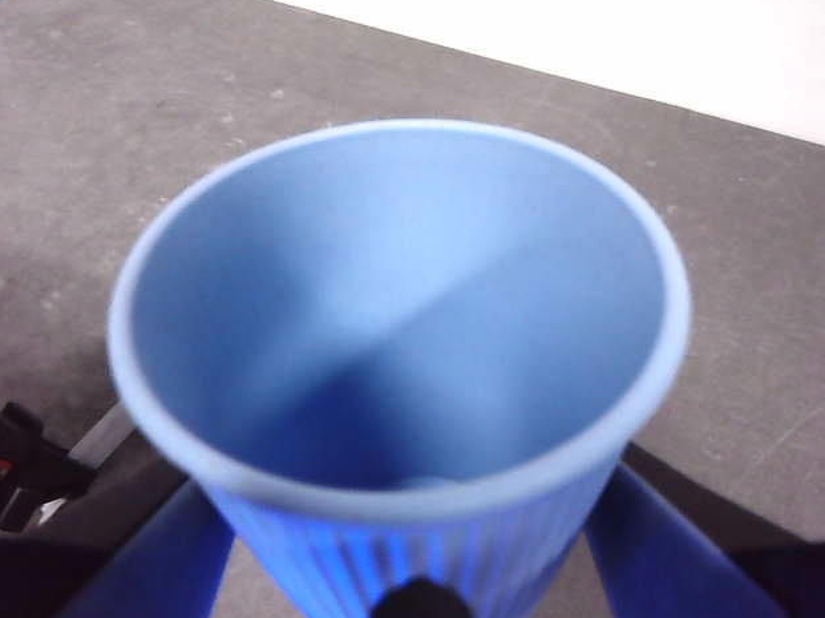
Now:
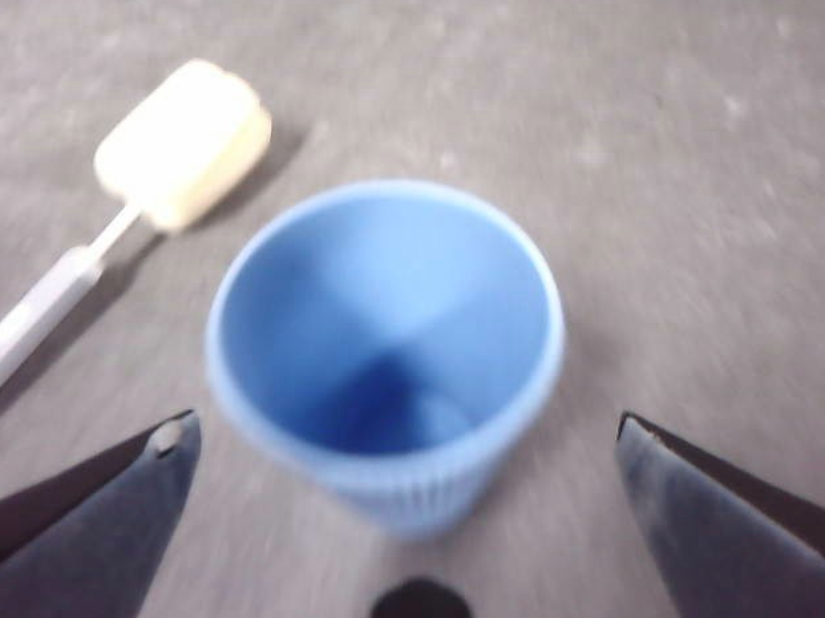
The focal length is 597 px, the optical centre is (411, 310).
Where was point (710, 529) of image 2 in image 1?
on the gripper
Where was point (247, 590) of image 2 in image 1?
on the gripper
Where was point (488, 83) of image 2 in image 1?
hidden
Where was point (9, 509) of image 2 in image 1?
on the gripper
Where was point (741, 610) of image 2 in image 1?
on the gripper
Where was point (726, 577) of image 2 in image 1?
on the gripper
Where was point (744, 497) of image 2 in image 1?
on the gripper
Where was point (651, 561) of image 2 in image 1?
on the gripper
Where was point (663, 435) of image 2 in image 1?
on the gripper
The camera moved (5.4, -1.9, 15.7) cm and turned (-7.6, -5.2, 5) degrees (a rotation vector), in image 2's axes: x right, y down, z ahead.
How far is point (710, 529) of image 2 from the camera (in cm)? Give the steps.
Match in image 1: it moves with the camera, so can't triangulate
Depth ≈ 8.2 cm
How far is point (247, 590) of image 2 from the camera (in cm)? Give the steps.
Match in image 1: it moves with the camera, so can't triangulate
Depth ≈ 5.3 cm
